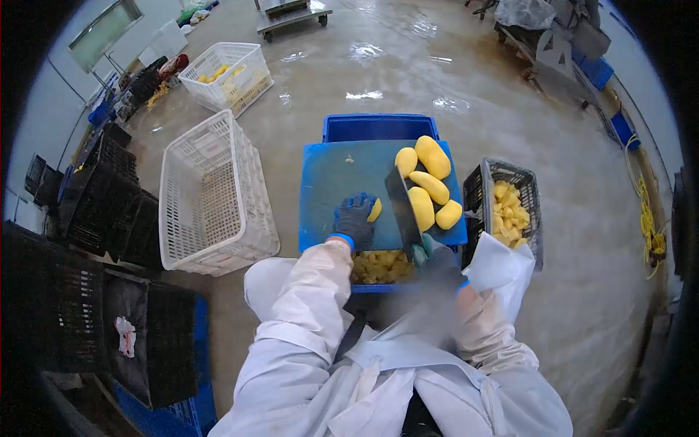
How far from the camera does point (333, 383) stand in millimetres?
211

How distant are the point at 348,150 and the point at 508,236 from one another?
68.9 centimetres

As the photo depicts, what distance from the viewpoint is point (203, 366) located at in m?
0.707

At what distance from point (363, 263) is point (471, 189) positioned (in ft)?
1.787

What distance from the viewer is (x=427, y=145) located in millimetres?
587

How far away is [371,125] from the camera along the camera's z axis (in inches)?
26.61

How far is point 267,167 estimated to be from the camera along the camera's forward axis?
1026mm

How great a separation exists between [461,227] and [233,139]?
31.09 inches

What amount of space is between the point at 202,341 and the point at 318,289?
81.1cm

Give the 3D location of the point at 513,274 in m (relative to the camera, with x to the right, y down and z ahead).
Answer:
(0.342, 0.107, 0.367)

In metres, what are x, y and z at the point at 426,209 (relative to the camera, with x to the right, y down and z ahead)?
(0.193, -0.035, 0.541)

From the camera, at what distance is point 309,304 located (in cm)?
30.4

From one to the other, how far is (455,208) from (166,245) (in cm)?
95.1

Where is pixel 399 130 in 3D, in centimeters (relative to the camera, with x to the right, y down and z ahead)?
(16.3, -30.4, 68.0)

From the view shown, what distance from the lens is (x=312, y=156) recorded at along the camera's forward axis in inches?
25.46

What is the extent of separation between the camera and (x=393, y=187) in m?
0.498

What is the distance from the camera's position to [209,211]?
3.074ft

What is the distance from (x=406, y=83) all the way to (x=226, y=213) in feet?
3.890
